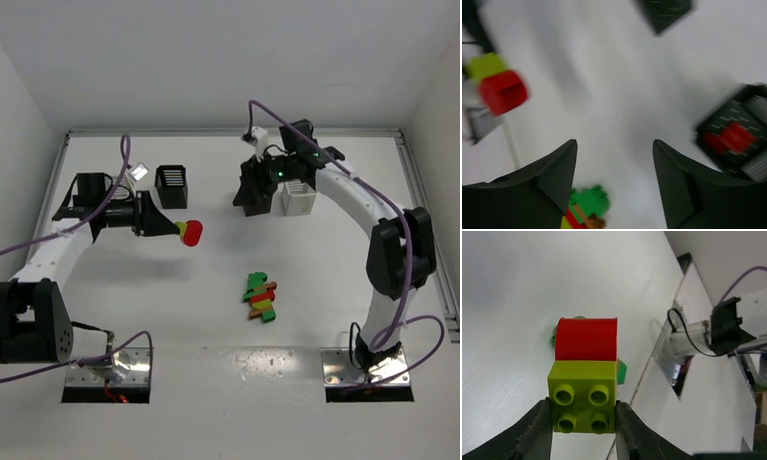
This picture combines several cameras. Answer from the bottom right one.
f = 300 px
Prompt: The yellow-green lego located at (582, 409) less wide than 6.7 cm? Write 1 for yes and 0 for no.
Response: 1

